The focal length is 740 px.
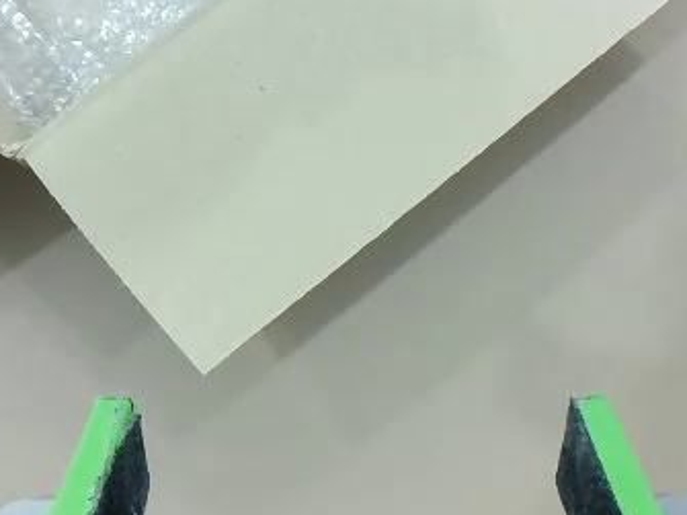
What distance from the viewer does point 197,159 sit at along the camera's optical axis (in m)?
0.307

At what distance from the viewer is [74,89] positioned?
15.65 inches

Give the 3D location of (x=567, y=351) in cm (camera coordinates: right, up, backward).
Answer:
(12.1, -5.2, -39.0)

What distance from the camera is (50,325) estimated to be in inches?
15.56

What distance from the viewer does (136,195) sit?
1.001 feet

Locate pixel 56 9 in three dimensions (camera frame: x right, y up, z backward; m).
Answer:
(-0.171, 0.146, -0.402)

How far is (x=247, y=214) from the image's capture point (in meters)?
0.305

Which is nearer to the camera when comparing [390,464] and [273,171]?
[273,171]

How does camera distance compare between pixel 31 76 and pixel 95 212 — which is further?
pixel 31 76

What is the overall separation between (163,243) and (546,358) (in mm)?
213

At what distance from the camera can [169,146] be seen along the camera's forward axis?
307mm

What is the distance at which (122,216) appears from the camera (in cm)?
30.4

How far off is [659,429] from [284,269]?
237 millimetres

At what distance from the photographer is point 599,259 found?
39.5 centimetres

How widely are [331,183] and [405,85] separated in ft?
0.174

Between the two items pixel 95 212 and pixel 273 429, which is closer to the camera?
pixel 95 212

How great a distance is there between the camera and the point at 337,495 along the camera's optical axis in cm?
38.5

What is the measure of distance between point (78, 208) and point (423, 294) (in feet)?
0.604

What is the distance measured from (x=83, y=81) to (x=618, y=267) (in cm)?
32.0

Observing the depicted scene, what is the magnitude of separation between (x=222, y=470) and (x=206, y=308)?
12.9 cm

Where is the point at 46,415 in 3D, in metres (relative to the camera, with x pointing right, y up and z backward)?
(-0.167, -0.089, -0.390)
